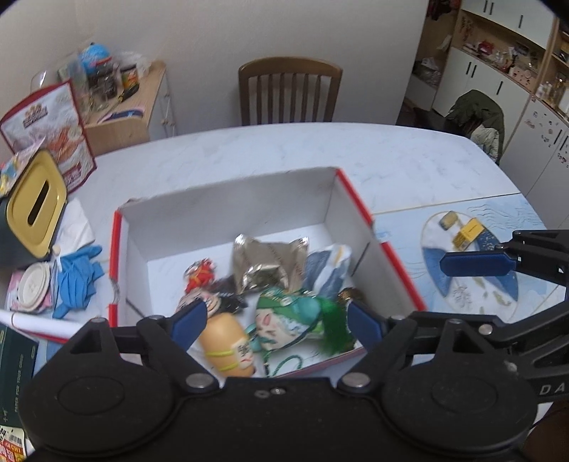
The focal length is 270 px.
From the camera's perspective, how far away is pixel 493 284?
13.80 inches

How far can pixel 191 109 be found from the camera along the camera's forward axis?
41.52 inches

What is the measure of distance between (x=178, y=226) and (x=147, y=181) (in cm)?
20.2

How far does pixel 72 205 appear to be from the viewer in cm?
39.1

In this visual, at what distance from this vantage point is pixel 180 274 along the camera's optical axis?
335 mm

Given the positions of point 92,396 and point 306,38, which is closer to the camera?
point 92,396

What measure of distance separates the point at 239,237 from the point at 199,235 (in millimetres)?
55

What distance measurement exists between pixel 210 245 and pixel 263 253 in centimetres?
8.9

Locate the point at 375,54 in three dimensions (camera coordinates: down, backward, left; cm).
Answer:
(-94.2, -101.8, -48.2)

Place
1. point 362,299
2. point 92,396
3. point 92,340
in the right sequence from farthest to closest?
point 362,299 > point 92,340 > point 92,396

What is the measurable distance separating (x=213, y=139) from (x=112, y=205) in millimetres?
254

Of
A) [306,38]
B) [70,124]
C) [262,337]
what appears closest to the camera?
[262,337]

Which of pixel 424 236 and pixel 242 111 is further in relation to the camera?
pixel 242 111

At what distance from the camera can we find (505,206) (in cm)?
48.7

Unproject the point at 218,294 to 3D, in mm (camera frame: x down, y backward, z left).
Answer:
(58, -286, 68)

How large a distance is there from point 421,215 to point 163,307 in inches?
17.53

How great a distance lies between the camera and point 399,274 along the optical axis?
9.41 inches

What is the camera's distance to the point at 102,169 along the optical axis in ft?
1.527

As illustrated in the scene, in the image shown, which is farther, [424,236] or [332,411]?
[424,236]

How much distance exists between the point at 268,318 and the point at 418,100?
3.128 meters

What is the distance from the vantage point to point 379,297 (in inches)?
11.15

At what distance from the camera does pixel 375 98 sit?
1.240 meters

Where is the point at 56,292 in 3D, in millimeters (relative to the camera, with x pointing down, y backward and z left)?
(74, -285, 331)
